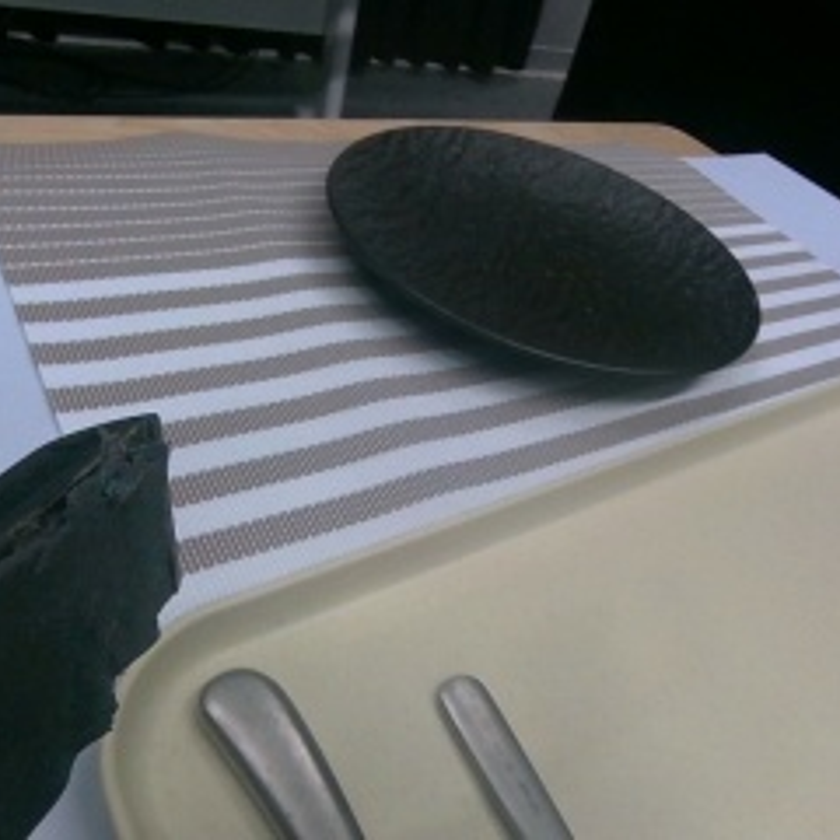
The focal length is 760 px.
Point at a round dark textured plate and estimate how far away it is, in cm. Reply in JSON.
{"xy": [530, 246], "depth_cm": 36.9}
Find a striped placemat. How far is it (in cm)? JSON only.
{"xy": [348, 428], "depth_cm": 25.5}
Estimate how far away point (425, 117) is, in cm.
214.8
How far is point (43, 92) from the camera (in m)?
1.666
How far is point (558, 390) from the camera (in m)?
0.304
